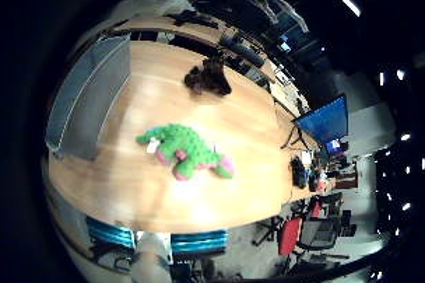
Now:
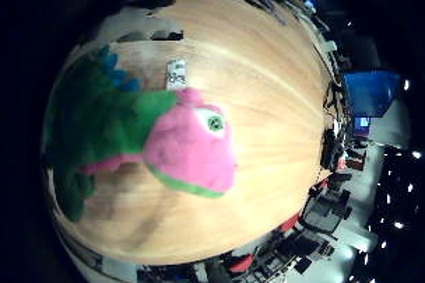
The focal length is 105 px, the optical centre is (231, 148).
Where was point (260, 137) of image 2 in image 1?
[241, 166]
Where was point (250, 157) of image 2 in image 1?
[238, 173]
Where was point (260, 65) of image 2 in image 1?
[240, 139]
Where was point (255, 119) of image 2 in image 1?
[238, 159]
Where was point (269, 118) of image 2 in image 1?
[244, 159]
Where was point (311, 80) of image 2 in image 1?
[268, 136]
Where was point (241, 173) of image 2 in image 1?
[235, 178]
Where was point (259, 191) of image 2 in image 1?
[244, 188]
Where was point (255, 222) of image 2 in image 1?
[245, 207]
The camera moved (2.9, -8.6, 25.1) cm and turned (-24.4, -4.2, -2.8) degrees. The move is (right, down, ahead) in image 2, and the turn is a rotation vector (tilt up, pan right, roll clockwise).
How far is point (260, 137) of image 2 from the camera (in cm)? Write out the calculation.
Same point in image 1: (241, 166)
Lens distortion: small
Corrected for the turn = (241, 166) rotated by (24.4, 4.2, 2.8) degrees = (249, 121)
Disparity in y = 121 - 137 = -16 px
Pixels from centre = 121 - 148 = -27 px
Depth = (focal length * move down - pixels from centre * move ahead) / disparity = (105 * (-8.6) - (-27) * 25.1) / (-16) = (-903 - (-677.7)) / (-16) = -225.3 / (-16) = 14.1 cm
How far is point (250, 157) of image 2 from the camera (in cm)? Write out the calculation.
Same point in image 1: (238, 173)
Lens distortion: small
Corrected for the turn = (238, 173) rotated by (24.4, 4.2, 2.8) degrees = (246, 128)
Disparity in y = 128 - 157 = -29 px
Pixels from centre = 128 - 148 = -20 px
Depth = (focal length * move down - pixels from centre * move ahead) / disparity = (105 * (-8.6) - (-20) * 25.1) / (-29) = (-903 - (-502)) / (-29) = -401 / (-29) = 13.8 cm
